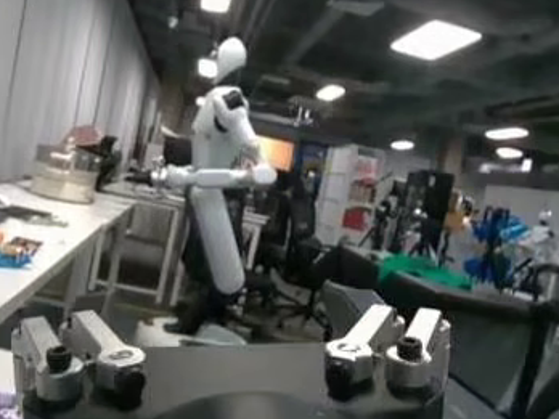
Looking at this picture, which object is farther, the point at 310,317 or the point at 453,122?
the point at 453,122

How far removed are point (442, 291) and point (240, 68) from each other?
1.30 meters

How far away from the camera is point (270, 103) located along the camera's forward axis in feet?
25.37

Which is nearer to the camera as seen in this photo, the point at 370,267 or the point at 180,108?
the point at 370,267

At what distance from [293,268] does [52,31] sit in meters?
3.04

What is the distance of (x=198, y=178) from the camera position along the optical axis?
2.12m

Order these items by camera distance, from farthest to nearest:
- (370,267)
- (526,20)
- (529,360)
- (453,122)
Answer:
(453,122) > (526,20) > (370,267) > (529,360)

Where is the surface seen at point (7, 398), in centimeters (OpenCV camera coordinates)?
(-26.4, 18.3, 49.0)

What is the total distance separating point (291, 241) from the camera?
402.1cm

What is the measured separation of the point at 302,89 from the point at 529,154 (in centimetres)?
325.3

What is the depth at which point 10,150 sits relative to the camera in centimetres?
423.0

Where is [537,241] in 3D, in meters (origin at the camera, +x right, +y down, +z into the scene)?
(3.462, 0.437, 7.475)

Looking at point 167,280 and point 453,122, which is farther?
point 453,122

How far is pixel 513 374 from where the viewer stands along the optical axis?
2.41 meters

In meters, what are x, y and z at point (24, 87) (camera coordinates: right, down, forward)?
(-2.108, -1.009, 4.244)

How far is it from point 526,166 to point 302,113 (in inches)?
124.96

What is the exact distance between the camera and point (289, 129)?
7765 mm

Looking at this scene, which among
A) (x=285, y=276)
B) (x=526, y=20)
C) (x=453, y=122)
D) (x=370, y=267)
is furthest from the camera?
(x=453, y=122)

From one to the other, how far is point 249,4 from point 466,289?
5.41 meters

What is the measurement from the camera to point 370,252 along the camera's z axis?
9.920ft

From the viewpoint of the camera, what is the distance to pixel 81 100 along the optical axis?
20.066 ft

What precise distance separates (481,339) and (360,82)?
19.176 feet

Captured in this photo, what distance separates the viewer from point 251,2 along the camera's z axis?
6.74 metres
